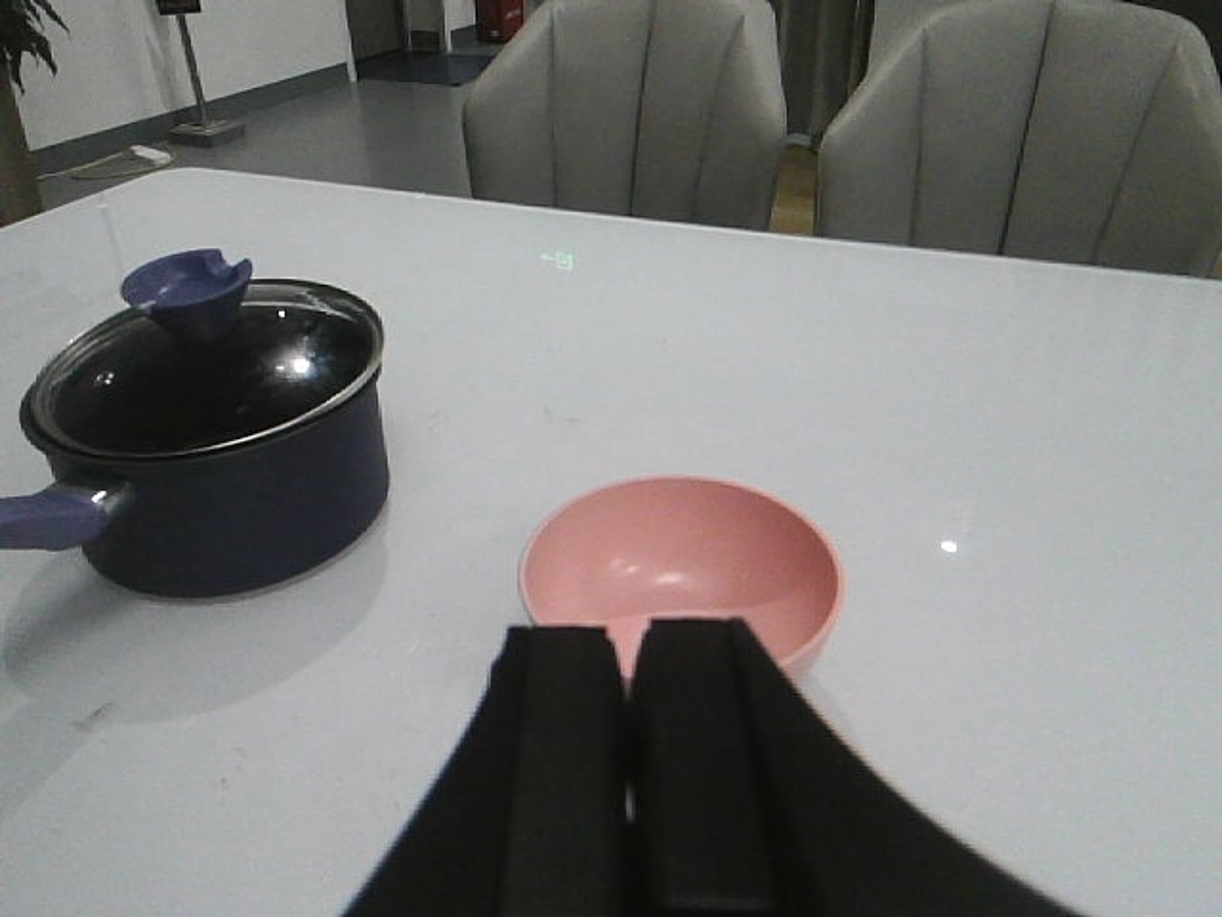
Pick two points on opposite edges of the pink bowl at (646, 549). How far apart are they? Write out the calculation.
True size ≈ 13.1 cm
Edges: (520, 575), (840, 578)
Size in pixels = √((840 − 520)² + (578 − 575)²) = 320 px
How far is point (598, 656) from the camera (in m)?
0.10
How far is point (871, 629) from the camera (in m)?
0.44
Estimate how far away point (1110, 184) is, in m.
1.16
